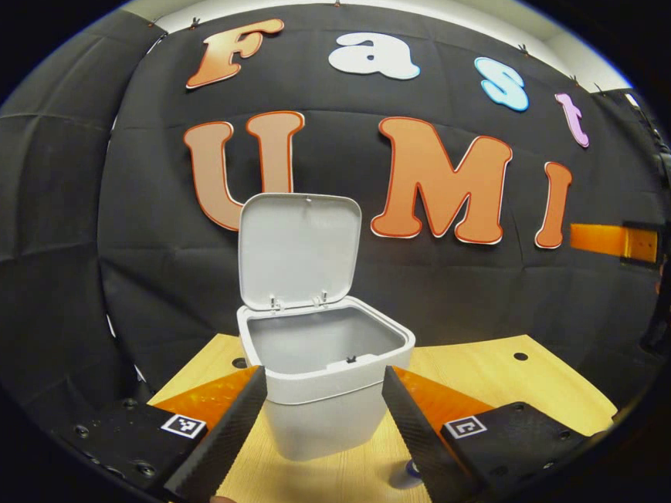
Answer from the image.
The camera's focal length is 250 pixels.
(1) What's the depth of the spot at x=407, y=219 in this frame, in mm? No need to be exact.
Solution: 622 millimeters
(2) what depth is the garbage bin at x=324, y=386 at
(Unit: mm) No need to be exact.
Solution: 251 millimeters
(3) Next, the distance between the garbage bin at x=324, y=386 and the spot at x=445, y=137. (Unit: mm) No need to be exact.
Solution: 680 millimeters
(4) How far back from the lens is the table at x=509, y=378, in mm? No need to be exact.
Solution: 538 millimeters
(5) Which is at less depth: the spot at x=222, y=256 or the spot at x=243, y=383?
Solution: the spot at x=243, y=383
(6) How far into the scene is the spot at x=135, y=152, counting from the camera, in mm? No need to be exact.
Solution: 534 millimeters
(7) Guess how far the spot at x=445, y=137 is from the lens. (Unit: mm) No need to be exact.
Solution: 552 millimeters
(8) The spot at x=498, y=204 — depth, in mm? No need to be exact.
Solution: 598 millimeters
